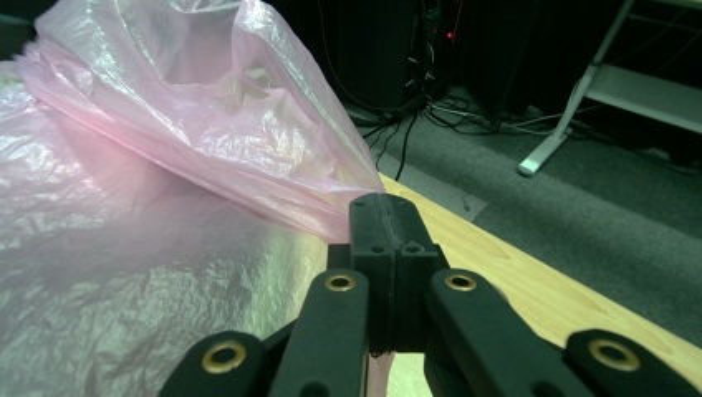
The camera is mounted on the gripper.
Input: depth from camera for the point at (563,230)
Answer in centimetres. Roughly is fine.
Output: That's 130cm.
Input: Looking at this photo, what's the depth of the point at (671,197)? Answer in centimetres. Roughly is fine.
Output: Around 146cm.
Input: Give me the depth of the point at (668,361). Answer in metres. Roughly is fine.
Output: Looks like 0.29m.
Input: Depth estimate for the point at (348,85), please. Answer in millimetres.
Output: 1677mm from the camera.
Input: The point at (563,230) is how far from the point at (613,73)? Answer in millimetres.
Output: Estimated: 713mm.
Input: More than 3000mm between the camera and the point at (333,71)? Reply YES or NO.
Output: NO
